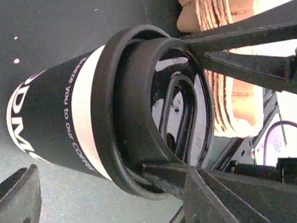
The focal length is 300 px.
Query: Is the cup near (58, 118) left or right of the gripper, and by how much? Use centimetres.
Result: 2.8 centimetres left
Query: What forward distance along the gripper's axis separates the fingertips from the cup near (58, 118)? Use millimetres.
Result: 52 millimetres
